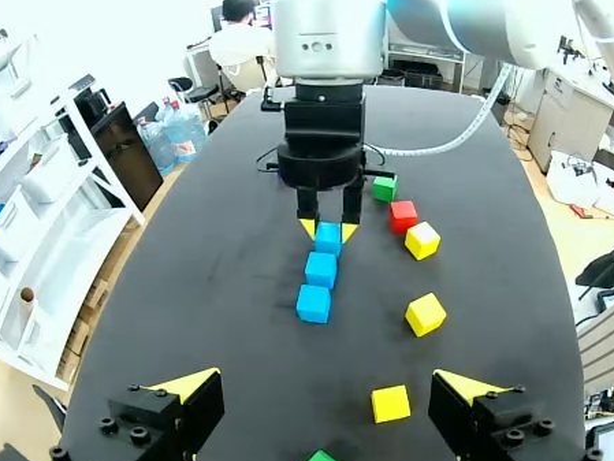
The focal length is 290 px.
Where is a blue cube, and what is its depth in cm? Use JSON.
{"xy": [313, 304], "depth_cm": 30.3}
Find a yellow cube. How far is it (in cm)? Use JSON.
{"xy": [389, 400], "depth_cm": 23.9}
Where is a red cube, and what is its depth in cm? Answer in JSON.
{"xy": [404, 218], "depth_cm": 35.7}
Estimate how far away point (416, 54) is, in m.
1.908
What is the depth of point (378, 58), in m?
0.188
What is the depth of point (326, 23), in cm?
15.5
